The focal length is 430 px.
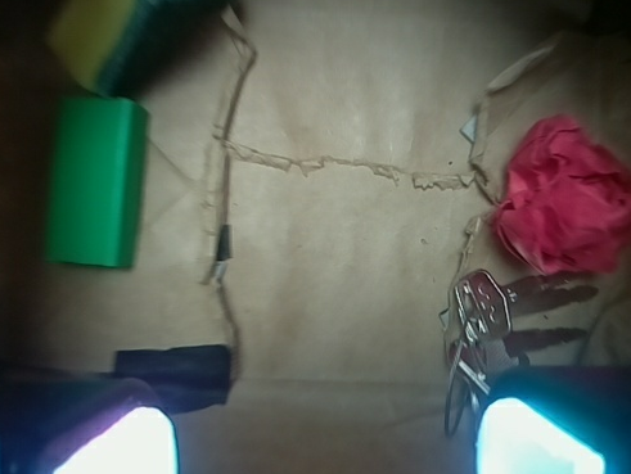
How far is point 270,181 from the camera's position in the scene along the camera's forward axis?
0.560ft

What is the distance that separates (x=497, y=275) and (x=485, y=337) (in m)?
0.026

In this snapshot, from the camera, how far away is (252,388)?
169mm

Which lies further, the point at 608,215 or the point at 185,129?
the point at 185,129

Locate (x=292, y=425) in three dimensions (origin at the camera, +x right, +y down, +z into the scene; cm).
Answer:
(-1.0, 7.8, 17.0)

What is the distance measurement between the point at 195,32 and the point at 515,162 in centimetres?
13.1

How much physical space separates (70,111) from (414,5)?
0.138 meters

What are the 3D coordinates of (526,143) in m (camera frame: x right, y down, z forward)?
(0.078, -0.035, 0.157)

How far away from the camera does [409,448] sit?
17.2 cm

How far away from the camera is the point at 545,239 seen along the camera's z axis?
140mm

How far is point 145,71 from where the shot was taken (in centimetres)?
15.4

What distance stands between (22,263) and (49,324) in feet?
0.085

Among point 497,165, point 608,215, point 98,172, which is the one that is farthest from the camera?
point 497,165

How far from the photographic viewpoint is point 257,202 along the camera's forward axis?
0.170 m

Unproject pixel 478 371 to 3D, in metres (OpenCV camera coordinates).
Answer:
(0.068, 0.056, 0.173)

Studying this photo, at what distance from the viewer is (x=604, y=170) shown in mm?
144

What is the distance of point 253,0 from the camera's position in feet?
0.551

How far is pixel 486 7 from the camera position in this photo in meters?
0.171

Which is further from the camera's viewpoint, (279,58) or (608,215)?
(279,58)

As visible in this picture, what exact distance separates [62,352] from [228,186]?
9.4cm

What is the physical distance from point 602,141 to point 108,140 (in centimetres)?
19.0

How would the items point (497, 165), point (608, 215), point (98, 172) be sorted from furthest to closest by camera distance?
point (497, 165)
point (98, 172)
point (608, 215)
